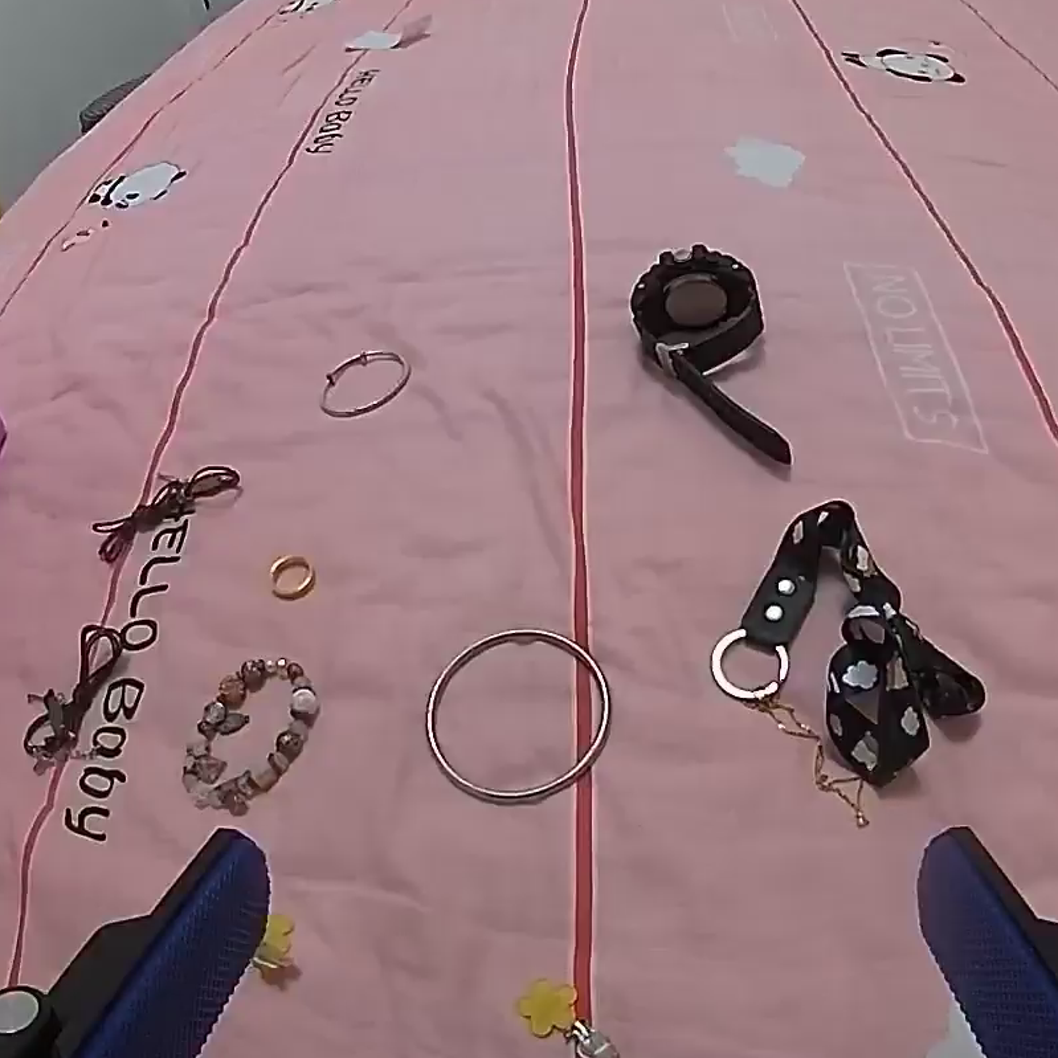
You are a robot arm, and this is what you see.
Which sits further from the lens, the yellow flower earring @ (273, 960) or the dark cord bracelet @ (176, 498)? the dark cord bracelet
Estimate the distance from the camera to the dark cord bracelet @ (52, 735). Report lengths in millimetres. roughly 321 mm
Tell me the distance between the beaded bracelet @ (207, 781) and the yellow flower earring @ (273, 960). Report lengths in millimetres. roughly 84 mm
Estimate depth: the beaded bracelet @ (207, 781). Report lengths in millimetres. roughly 310 mm
